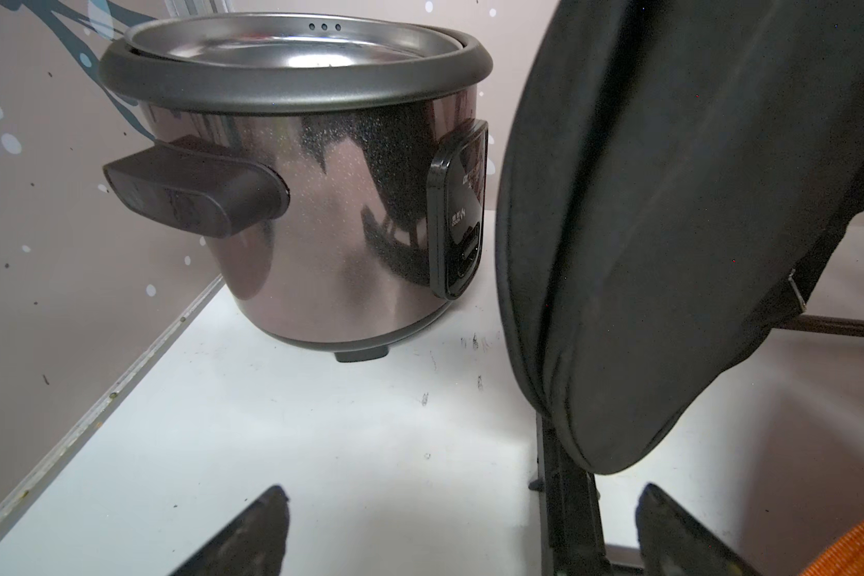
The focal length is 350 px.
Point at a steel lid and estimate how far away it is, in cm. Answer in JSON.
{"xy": [378, 69], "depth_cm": 14.8}
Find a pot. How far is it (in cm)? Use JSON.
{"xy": [316, 158], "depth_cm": 15.5}
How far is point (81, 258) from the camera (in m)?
0.270
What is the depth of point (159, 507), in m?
0.187
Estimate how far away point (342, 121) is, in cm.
14.9
